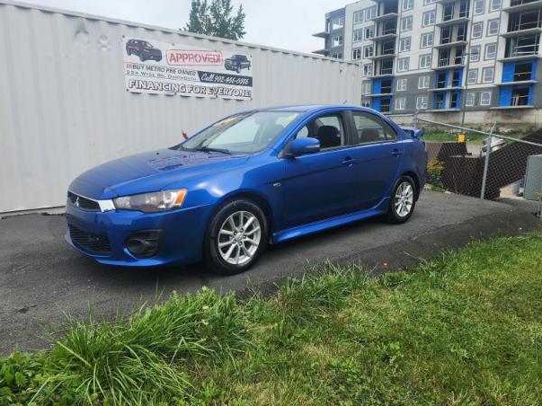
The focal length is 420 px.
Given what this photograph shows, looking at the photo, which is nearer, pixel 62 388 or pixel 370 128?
pixel 62 388

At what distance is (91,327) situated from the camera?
254 centimetres

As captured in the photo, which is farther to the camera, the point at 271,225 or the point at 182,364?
the point at 271,225

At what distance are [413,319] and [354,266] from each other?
91cm

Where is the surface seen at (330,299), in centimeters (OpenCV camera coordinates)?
(47, 77, 336)

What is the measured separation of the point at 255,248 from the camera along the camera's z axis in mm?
3834

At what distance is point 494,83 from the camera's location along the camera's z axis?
4825 centimetres

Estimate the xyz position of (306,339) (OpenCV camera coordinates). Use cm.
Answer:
(24, 92, 285)

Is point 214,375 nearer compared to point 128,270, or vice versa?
point 214,375

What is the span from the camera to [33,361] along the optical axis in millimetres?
2279

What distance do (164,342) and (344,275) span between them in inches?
72.0

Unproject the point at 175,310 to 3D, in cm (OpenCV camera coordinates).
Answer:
(-62, 70, 276)

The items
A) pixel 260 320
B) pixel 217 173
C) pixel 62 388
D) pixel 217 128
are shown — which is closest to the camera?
pixel 62 388

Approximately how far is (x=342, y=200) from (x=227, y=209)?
1.58 m

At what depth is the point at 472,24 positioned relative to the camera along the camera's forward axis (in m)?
49.6

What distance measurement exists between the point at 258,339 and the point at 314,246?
6.37ft

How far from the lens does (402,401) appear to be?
7.61 ft

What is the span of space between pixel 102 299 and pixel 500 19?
183 ft

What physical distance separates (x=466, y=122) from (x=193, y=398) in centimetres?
5625

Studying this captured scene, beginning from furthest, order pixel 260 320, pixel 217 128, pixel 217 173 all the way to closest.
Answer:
pixel 217 128
pixel 217 173
pixel 260 320

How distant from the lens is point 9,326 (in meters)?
2.88

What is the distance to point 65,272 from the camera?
3862 mm

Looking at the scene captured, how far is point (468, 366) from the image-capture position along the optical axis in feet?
8.66
